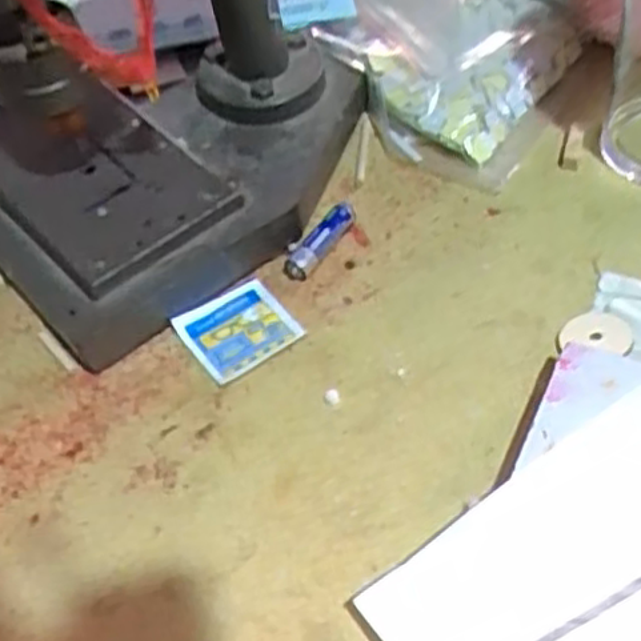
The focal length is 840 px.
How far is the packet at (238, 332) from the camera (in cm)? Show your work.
Endpoints: (192, 355), (278, 300)
Physical size ≈ 5.0 cm
Apparent size = √((278 − 192)² + (355 − 300)²) = 102 px
Depth = focal length × physical size ÷ apparent size = 840 × 5.0 ÷ 102 = 41.2 cm
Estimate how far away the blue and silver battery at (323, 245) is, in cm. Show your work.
Endpoints: (351, 206), (287, 276)
Physical size ≈ 5.0 cm
Apparent size = √((351 − 287)² + (276 − 206)²) = 95 px
Depth = focal length × physical size ÷ apparent size = 840 × 5.0 ÷ 95 = 44.2 cm
